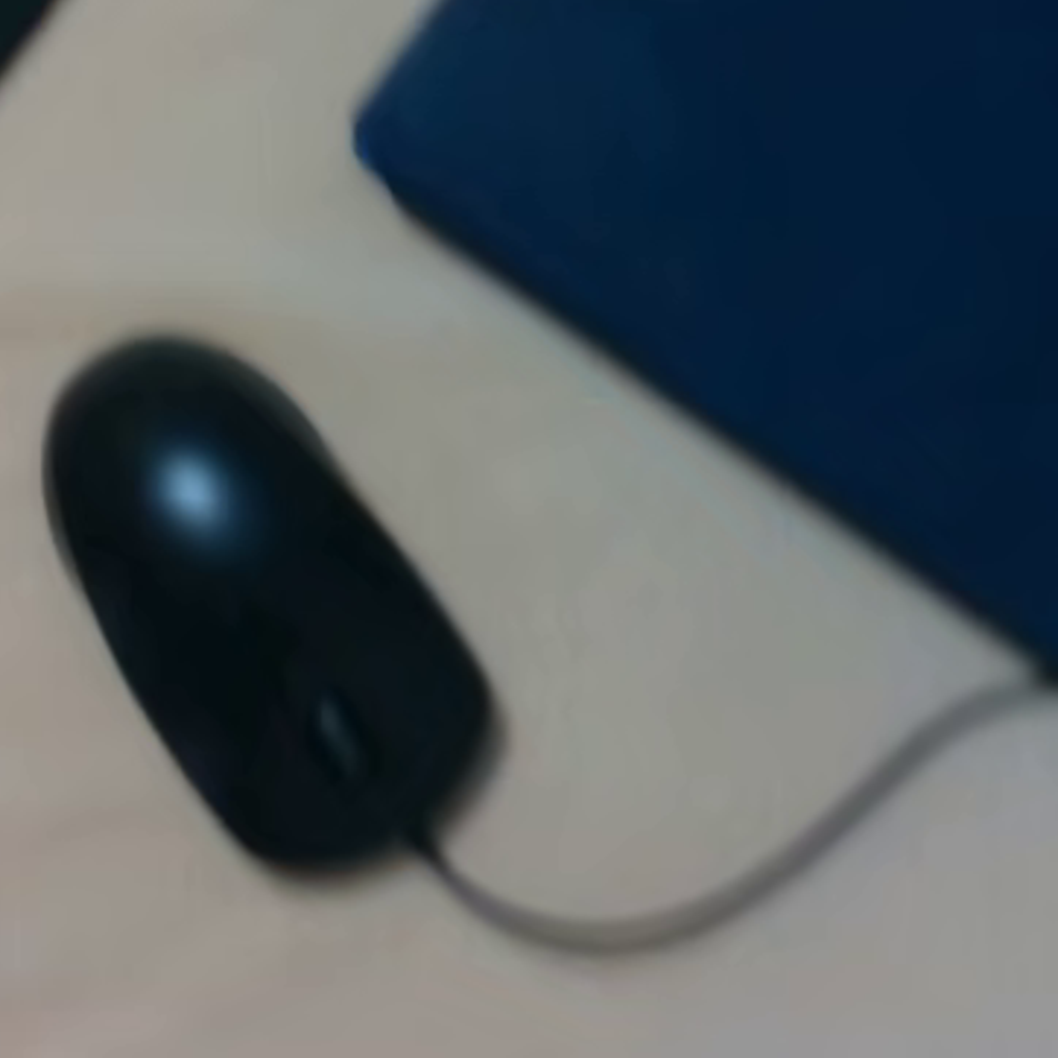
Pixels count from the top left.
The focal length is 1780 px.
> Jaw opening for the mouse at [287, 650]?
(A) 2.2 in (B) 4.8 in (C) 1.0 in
A
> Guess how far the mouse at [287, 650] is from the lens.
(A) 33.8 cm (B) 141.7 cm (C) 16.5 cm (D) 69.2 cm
A
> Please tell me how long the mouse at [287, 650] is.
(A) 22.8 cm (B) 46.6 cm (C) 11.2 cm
C
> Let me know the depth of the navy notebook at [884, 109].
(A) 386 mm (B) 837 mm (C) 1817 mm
A
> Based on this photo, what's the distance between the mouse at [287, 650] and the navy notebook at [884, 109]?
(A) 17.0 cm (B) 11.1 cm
A
